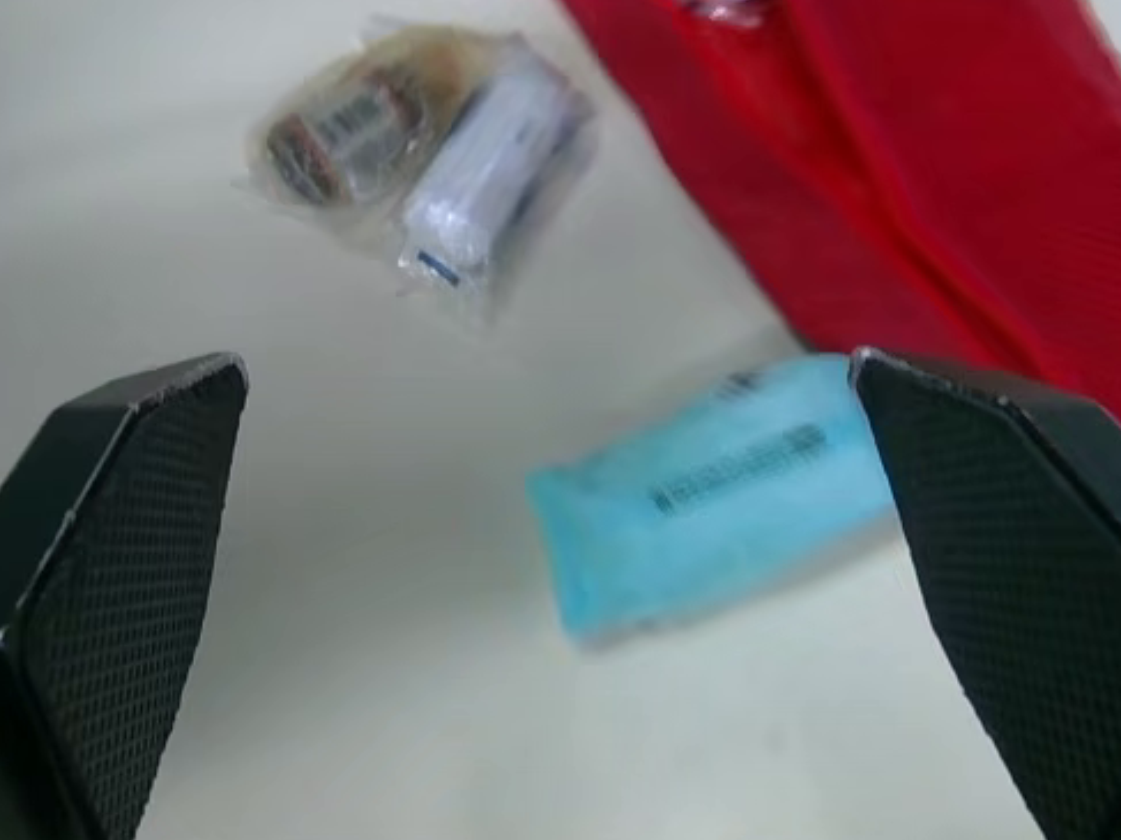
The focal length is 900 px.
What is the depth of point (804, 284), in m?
0.25
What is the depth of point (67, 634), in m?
0.06
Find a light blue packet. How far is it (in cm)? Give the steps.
Position in the image: (710, 505)
Edge pixels: (671, 420), (754, 592)
Size in the image = sqrt((754 - 671)**2 + (592 - 420)**2) = 191 px
True size ~ 4.4 cm
Distance = focal length * true size / size in the image = 900 * 4.4 / 191 = 20.7 cm
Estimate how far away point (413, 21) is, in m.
0.28
